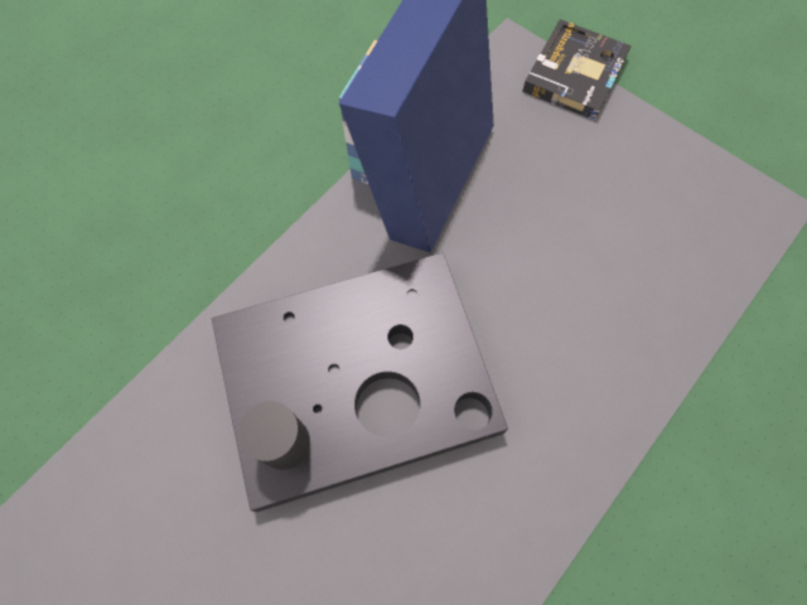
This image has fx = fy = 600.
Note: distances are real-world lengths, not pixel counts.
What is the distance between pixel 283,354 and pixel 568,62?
around 37 centimeters
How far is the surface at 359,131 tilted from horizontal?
around 90 degrees
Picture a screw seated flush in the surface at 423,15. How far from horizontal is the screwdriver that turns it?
around 79 degrees
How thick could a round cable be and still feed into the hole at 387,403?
around 5 centimeters
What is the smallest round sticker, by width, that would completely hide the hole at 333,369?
around 1 centimeter
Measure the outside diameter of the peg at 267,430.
around 4 centimeters
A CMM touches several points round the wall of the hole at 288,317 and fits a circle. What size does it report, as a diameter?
around 1 centimeter
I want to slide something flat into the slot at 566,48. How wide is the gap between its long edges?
around 3 centimeters
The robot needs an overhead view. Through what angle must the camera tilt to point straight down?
around 21 degrees
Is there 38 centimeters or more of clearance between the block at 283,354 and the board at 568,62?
no
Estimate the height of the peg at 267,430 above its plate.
around 5 centimeters
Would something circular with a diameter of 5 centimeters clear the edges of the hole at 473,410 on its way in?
no
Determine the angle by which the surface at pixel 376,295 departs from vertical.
around 90 degrees
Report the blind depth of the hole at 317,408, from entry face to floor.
around 1 centimeter
